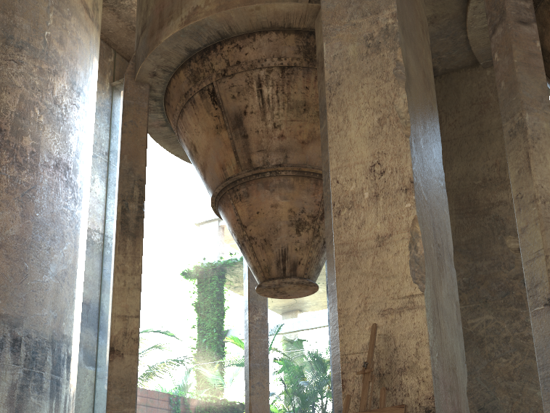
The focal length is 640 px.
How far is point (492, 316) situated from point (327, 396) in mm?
33631

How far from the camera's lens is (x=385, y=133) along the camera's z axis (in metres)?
4.79

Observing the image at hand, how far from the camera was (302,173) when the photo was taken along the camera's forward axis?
313 inches

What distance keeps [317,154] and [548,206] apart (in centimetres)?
316

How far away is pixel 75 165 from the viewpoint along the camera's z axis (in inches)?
444

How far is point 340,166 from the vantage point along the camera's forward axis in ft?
16.0

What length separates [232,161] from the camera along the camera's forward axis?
8.13 metres

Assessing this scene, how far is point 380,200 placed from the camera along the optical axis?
4.59 m

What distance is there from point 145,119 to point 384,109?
4442 mm

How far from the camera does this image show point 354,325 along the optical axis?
4316 millimetres

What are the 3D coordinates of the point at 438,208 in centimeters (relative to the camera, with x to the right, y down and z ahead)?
(130, 2, 512)

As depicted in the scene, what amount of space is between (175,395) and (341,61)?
3314cm

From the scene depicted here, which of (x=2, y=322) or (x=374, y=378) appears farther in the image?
(x=2, y=322)

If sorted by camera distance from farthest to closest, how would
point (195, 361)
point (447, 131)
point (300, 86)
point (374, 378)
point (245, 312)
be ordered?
1. point (195, 361)
2. point (245, 312)
3. point (447, 131)
4. point (300, 86)
5. point (374, 378)

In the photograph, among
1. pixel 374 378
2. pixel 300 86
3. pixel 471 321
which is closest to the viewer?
pixel 374 378

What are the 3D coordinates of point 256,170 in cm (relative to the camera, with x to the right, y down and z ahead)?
(-23, -43, 797)

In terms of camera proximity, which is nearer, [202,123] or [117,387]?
[117,387]

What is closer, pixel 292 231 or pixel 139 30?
pixel 292 231

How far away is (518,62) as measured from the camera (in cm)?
609

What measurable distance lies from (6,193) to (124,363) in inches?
155

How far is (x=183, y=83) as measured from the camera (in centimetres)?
848

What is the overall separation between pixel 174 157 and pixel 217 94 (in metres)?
19.1

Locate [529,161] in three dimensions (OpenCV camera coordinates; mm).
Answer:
(2220, -385, 5671)
